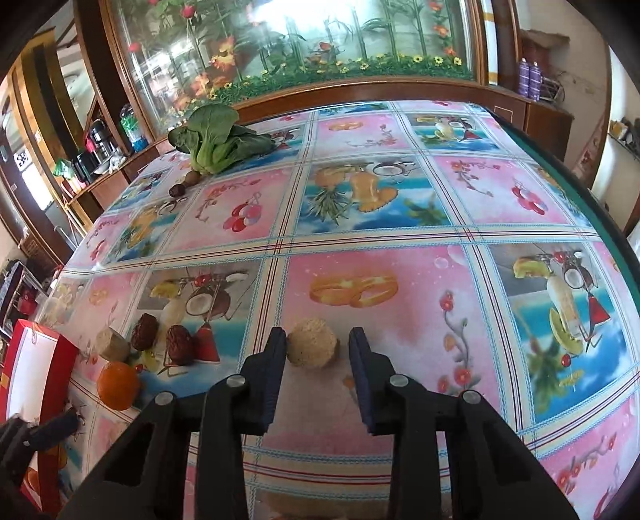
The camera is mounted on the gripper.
**Question:** Need depth of the spot at pixel [292, 376] from the camera. Give it in millimeters. Reply in plain English.
**Answer:** The depth of the spot at pixel [292, 376] is 114 mm.

**Question:** Need depth of the spot at pixel [199, 115] from the camera. Give it in millimeters. Reply in plain English.
**Answer:** The depth of the spot at pixel [199, 115] is 252 mm.

**Question:** Need depth of the spot at pixel [498, 248] from the camera. Give it in millimeters. Reply in plain English.
**Answer:** The depth of the spot at pixel [498, 248] is 136 mm.

**Question:** Need depth of the spot at pixel [277, 207] from the camera. Give it in millimeters. Reply in plain English.
**Answer:** The depth of the spot at pixel [277, 207] is 211 mm.

**Question:** Need depth of the spot at pixel [437, 213] from the camera. Give it in millimeters. Reply in plain English.
**Answer:** The depth of the spot at pixel [437, 213] is 169 mm.

**Question:** Need depth of the spot at pixel [339, 387] from the camera. Give it in millimeters. Reply in plain English.
**Answer:** The depth of the spot at pixel [339, 387] is 107 mm.

